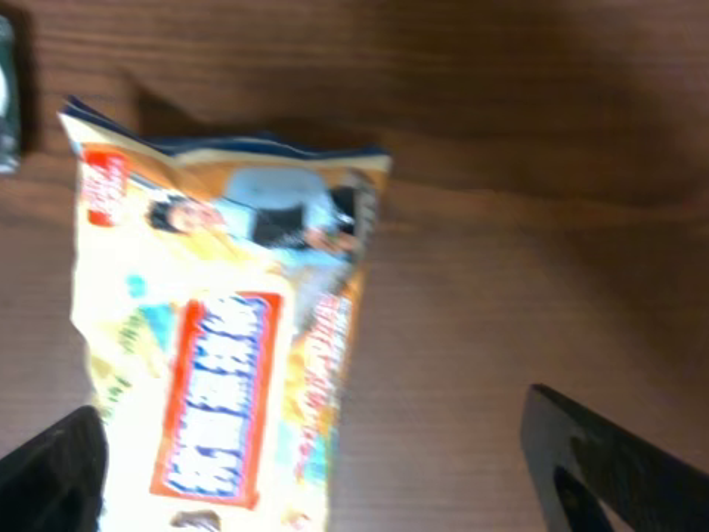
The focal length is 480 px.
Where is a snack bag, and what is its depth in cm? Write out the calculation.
Location: (226, 222)
Edges: (72, 313), (346, 357)
Apparent size = sqrt((346 - 72)^2 + (357 - 313)^2) = 278 px
Actual size: about 11.4 cm
Depth = focal length * actual size / apparent size = 480 * 11.4 / 278 = 19.7 cm
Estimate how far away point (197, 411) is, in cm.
19.1
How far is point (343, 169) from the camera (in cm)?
19.4
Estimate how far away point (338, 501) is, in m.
0.232
